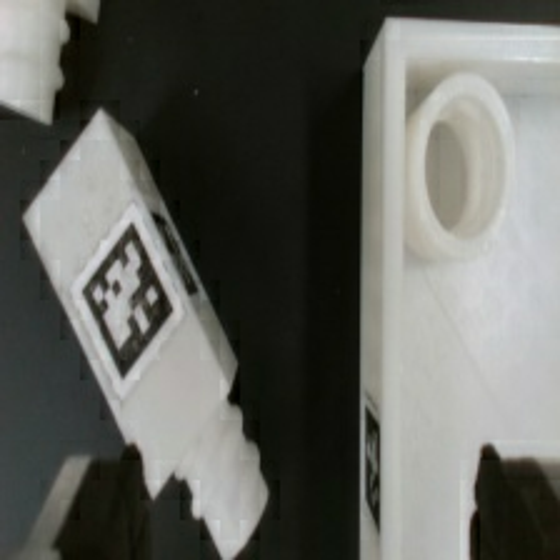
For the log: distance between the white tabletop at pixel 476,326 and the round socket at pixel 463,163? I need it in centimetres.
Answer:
4
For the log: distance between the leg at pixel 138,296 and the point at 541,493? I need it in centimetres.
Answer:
10
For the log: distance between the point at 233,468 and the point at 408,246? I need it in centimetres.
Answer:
8
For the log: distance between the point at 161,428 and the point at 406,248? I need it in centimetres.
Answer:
9
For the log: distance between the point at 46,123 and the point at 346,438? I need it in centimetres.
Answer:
13
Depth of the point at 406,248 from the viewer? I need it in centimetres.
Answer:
15
